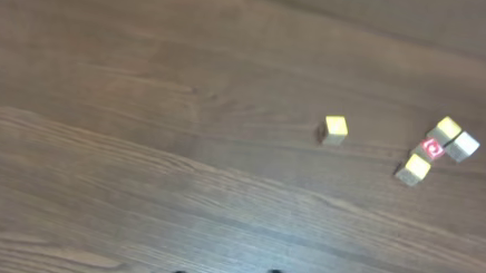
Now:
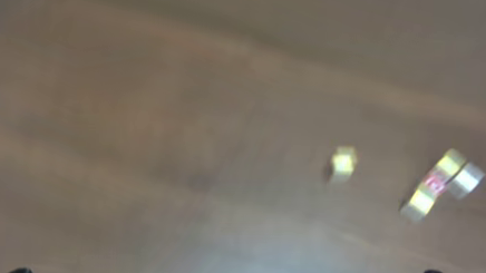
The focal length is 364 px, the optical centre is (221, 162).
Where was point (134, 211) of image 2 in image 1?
[114, 175]
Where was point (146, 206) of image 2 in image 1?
[127, 170]
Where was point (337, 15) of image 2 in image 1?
out of view
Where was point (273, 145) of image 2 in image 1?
[264, 104]
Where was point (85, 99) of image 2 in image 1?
[61, 55]
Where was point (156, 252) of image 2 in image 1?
[138, 218]
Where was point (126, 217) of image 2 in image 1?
[106, 182]
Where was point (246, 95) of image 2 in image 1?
[237, 50]
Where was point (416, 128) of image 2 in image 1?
[416, 87]
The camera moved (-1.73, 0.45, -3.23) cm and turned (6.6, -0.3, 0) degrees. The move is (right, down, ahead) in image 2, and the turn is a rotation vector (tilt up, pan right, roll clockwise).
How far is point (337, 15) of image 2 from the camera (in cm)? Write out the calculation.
Match in image 1: out of view, so can't triangulate
Estimated depth ≈ 66.4 cm
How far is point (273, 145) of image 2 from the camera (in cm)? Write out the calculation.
Match in image 1: (264, 104)
Lens distortion: small
With the camera's turn undone = (264, 104) rotated by (-6.6, 0.3, 0) degrees = (265, 146)
Shift in x = 265 − 273 = -8 px, too small to triangulate
Estimated depth ≈ 63.9 cm
